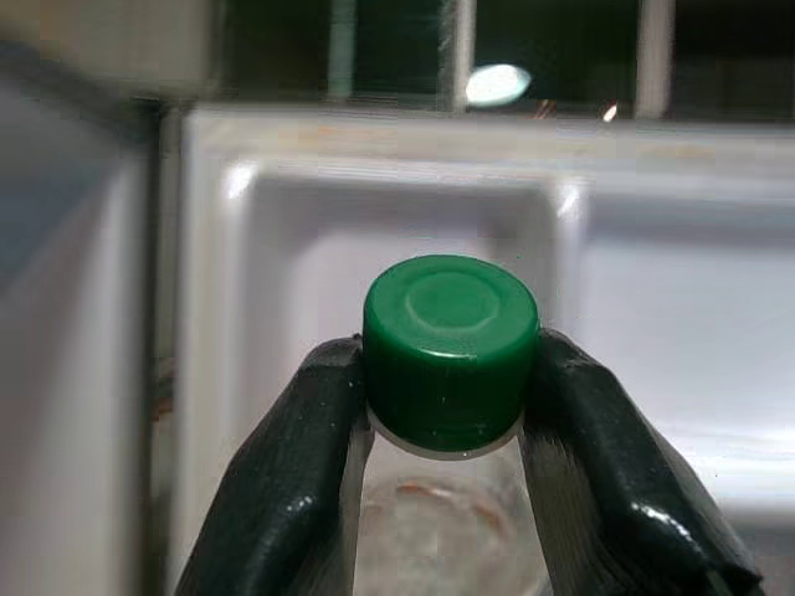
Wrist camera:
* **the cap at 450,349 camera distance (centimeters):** 7.7
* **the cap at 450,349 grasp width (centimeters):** 2.8
